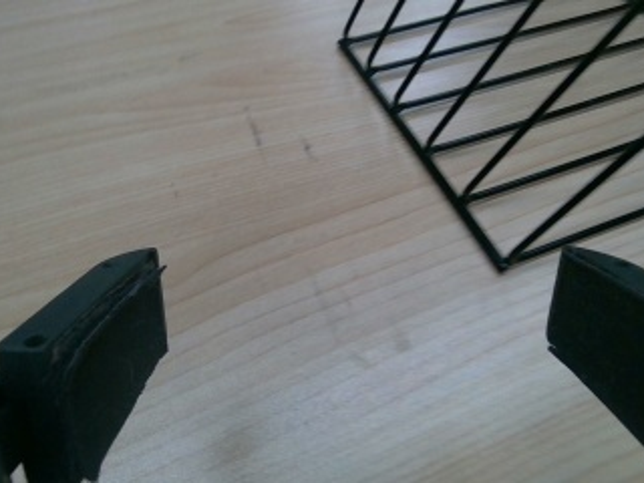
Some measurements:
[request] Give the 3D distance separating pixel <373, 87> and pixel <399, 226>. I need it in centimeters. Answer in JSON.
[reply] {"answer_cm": 8.5}
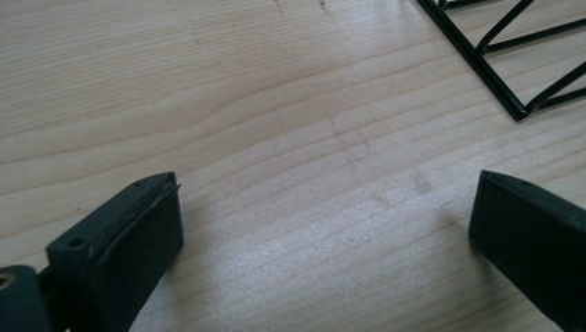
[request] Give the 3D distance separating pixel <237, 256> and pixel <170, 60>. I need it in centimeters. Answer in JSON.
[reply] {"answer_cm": 9.2}
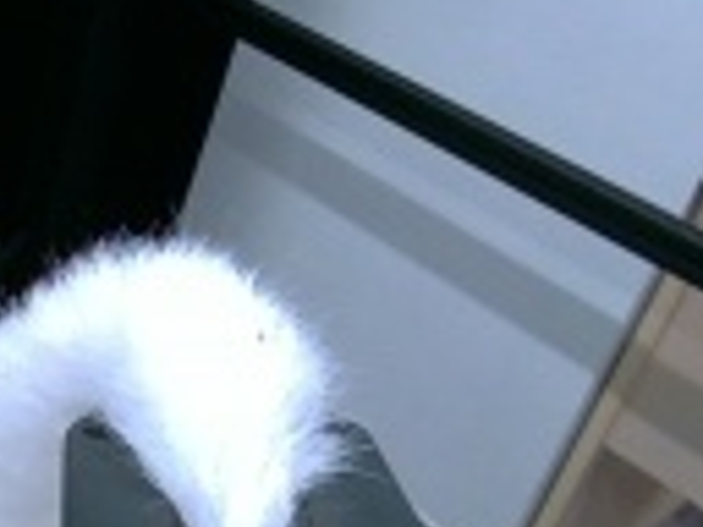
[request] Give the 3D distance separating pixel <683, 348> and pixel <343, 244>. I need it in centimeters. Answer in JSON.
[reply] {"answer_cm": 49.5}
